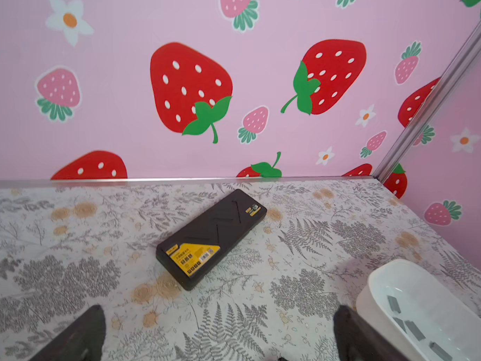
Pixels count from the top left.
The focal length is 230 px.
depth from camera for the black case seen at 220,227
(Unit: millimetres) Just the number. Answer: 464
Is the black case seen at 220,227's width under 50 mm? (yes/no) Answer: no
